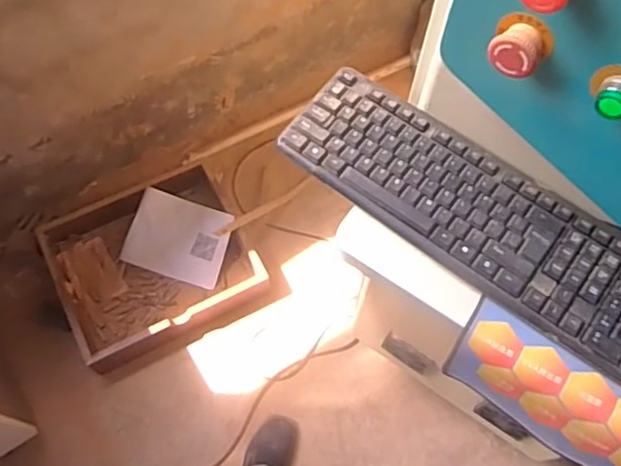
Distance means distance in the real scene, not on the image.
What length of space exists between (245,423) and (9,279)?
2.394 feet

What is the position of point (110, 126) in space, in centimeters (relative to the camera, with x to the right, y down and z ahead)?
(-50.7, -27.0, 155.5)

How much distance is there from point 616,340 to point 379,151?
0.284 m

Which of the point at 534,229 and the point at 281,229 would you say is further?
the point at 281,229

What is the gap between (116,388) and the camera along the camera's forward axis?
57.85 inches

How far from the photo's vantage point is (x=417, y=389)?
1.521 meters

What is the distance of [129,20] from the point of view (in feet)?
4.311

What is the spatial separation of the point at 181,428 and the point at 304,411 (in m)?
0.297

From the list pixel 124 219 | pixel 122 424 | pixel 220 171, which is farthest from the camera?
pixel 220 171

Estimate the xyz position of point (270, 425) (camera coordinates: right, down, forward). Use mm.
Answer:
(-94, 448, 1427)

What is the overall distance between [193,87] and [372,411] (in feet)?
3.096

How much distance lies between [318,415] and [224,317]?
34.0cm

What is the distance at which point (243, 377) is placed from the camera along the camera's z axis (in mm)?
1519

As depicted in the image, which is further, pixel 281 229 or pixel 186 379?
pixel 281 229

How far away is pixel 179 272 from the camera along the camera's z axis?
1.607 meters

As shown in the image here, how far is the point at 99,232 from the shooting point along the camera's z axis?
1.626 meters

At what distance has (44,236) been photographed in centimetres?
155.2

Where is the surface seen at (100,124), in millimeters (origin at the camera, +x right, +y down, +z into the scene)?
(-523, -270, 1530)

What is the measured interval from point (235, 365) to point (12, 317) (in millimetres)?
603

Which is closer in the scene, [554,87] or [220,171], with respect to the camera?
[554,87]

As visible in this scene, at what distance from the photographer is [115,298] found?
5.187 ft

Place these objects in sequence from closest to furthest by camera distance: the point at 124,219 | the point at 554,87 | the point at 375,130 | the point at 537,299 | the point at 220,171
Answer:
the point at 554,87 < the point at 537,299 < the point at 375,130 < the point at 124,219 < the point at 220,171

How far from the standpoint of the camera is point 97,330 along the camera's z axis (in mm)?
1531
